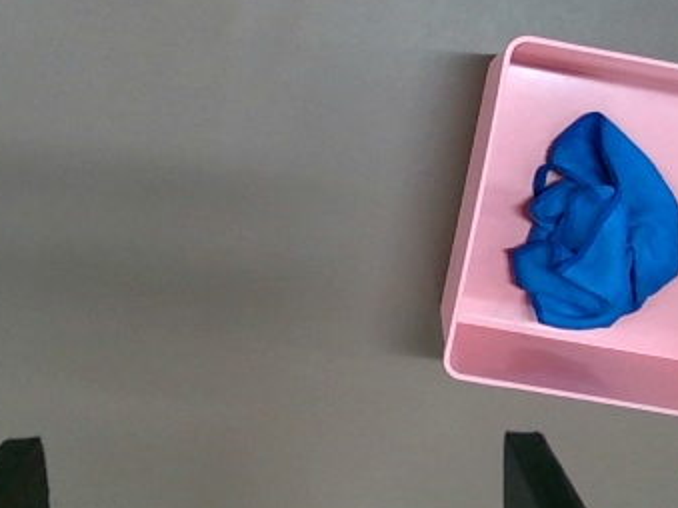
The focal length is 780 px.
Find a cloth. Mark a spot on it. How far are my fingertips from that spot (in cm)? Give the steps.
Where the fingertips would meet: at (275, 449), depth ≈ 16.4 cm
Cloth: at (599, 253), depth ≈ 58.2 cm
Forward = object depth - fingertip depth = 58.2 - 16.4 = 41.8 cm
Right of the fingertips ≈ 21.6 cm
Down from the fingertips ≈ 0.5 cm
Total distance = √(forward² + right² + down²) = √(41.8² + 21.6² + 0.5²) = 47.1 cm
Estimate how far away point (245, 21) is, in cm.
61.7
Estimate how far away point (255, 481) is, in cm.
66.7
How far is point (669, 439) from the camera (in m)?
0.653
